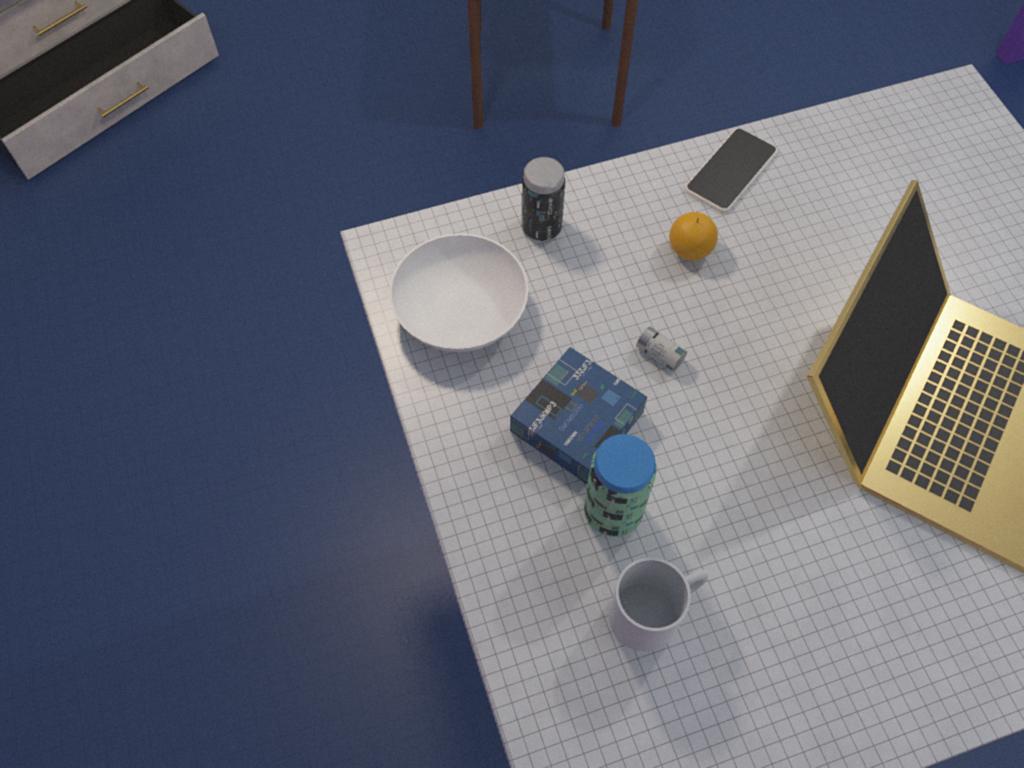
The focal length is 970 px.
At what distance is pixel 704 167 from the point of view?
1470mm

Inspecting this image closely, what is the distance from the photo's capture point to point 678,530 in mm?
1201

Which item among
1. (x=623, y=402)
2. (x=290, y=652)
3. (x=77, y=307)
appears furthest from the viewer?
(x=77, y=307)

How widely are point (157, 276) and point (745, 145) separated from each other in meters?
1.567

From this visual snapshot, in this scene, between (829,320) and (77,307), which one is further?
(77,307)

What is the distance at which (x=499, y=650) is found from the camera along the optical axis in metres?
1.130

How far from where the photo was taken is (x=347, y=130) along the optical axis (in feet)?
8.764

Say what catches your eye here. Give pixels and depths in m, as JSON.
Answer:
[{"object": "jar", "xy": [543, 198], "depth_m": 1.324}, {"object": "battery", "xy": [661, 348], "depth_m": 1.291}]

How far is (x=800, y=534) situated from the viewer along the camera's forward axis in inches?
47.19

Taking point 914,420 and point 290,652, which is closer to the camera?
point 914,420

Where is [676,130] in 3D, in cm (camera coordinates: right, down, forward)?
(45.2, -69.6, 267.2)

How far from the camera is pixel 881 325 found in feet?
3.957

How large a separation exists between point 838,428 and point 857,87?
6.294 ft

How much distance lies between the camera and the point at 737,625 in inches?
45.06

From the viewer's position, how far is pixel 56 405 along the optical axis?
2.262 meters

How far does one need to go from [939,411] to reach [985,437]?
64 mm

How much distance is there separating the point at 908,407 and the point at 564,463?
459mm

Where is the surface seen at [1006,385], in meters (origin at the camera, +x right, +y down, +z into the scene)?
(0.653, 0.002, 1.286)
